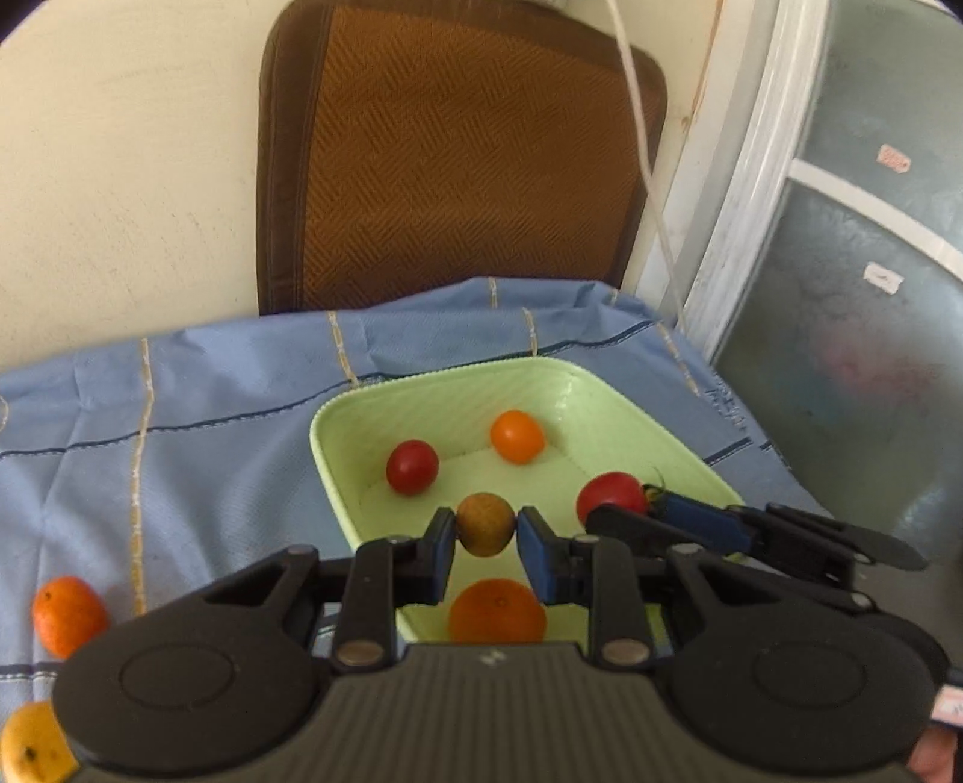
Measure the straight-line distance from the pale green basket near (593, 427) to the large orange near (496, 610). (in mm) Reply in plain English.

My estimate is 146 mm.

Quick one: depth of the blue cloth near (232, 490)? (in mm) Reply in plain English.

Close to 212 mm.

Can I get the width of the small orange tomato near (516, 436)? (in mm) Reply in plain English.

Somewhere near 32 mm.

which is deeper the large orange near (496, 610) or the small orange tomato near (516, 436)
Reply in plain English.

The small orange tomato, I'd say.

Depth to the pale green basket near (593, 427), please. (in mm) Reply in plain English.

That's 273 mm.

